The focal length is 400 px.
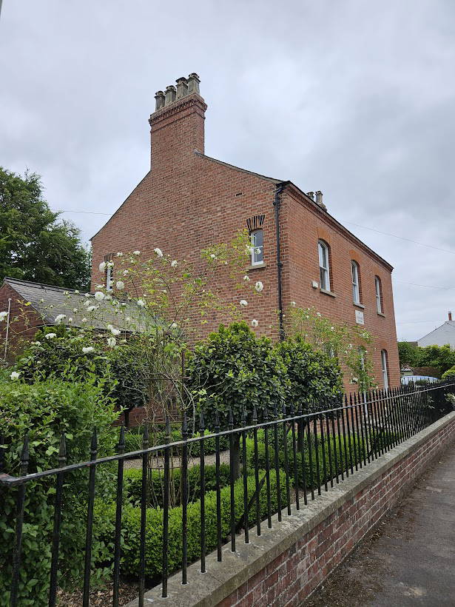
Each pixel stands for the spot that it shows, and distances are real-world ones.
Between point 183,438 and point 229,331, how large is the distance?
3.66 metres

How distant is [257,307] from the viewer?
1113 cm

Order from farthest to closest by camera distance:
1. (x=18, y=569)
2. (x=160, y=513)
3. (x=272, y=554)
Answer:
(x=160, y=513), (x=272, y=554), (x=18, y=569)

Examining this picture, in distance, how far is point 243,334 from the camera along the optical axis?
227 inches

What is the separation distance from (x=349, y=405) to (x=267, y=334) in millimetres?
5839

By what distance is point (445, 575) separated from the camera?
11.9ft

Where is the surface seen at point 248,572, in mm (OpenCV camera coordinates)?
(141, 1769, 2652)

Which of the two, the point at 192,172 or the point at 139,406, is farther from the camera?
the point at 192,172

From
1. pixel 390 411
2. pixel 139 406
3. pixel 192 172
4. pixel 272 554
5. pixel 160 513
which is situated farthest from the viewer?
pixel 192 172

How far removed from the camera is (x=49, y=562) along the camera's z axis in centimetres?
201

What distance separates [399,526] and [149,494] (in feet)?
10.0

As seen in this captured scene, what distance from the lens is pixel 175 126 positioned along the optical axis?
14414 mm

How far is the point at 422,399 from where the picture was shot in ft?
27.0

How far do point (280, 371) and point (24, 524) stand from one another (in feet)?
13.0

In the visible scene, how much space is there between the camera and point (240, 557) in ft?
8.99

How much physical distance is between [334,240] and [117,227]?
8154mm

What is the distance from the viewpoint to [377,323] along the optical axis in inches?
696

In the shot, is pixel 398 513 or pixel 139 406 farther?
pixel 139 406

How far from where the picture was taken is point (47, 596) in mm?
2172

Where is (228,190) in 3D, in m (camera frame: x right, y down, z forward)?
(0.02, -3.45, 12.34)

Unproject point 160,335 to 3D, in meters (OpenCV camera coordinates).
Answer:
(-0.89, 0.43, 5.33)

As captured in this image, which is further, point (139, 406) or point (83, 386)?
point (139, 406)

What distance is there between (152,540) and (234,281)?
28.9 feet
